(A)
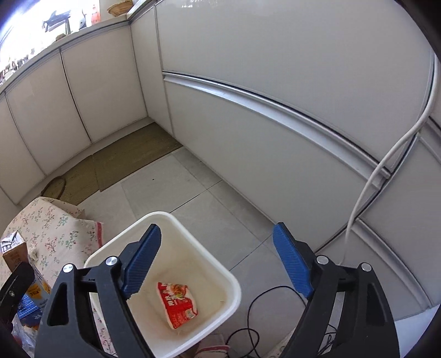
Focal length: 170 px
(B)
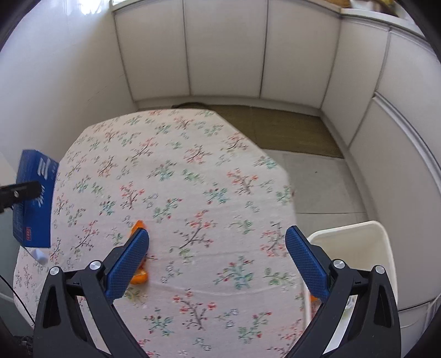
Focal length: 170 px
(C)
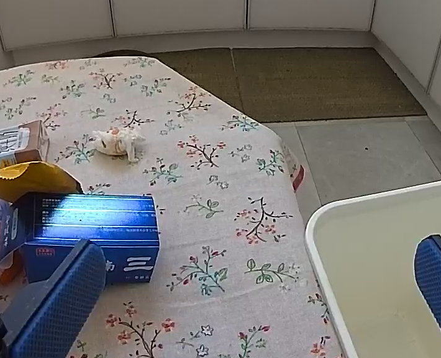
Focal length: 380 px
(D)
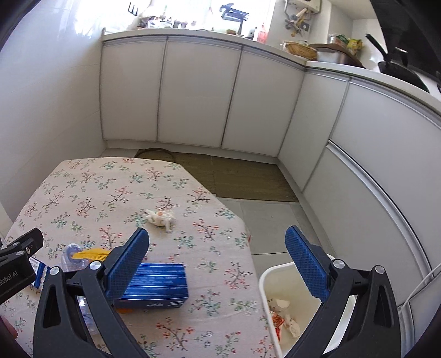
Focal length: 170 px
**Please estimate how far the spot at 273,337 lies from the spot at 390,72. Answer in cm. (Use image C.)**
Approximately 102.1 cm.

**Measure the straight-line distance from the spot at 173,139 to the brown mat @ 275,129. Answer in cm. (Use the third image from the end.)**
My estimate is 64.4 cm.

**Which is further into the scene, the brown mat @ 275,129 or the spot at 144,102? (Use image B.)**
The spot at 144,102 is the more distant one.

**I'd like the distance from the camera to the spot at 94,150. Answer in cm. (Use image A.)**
Close to 85.8 cm.

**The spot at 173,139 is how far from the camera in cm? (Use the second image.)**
35.6 cm or so.

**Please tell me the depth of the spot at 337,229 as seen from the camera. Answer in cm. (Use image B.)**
About 22.2 cm from the camera.

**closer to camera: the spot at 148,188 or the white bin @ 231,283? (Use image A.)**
The white bin @ 231,283, by the look of it.

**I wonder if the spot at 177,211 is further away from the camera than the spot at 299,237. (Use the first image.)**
Yes.

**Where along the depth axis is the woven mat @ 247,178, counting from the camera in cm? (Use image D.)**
Its depth is about 100.0 cm.

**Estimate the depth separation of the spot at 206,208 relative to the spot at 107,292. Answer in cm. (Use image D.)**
The spot at 206,208 is 35.2 cm farther back.

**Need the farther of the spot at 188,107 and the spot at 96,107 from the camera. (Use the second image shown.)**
The spot at 188,107 is the farther one.

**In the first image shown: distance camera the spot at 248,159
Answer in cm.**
Estimated at 41.4 cm.

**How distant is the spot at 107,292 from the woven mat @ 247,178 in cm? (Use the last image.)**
My estimate is 98.0 cm.

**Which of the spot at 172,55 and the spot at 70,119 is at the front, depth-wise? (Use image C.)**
The spot at 70,119 is closest.

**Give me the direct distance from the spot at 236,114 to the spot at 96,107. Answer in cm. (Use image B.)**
~76.1 cm

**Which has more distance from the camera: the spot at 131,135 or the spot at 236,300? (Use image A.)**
The spot at 131,135 is farther.

